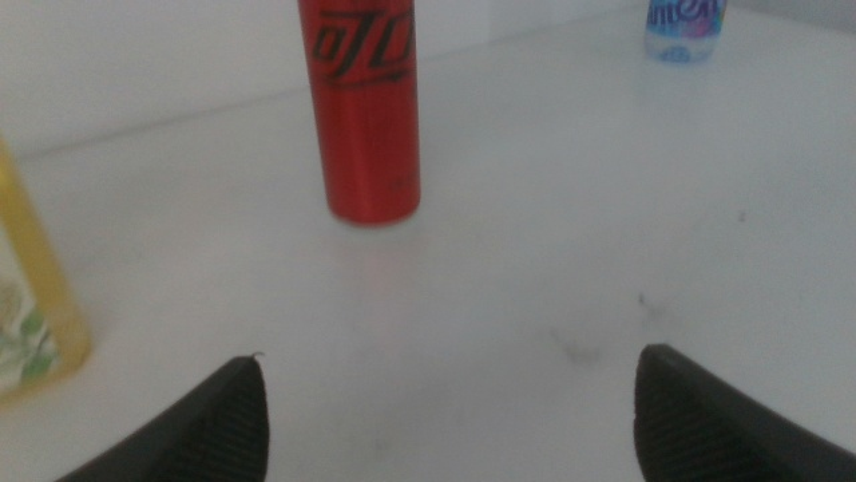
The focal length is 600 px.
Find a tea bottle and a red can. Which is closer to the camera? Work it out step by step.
Tea bottle: pixel (28, 322), depth ≈ 24.9 cm
Red can: pixel (364, 109), depth ≈ 29.9 cm
Compare the depths: 24.9 < 29.9
Closer to the camera: tea bottle
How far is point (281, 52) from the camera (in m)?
0.511
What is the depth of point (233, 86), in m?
0.505
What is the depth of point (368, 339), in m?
0.275
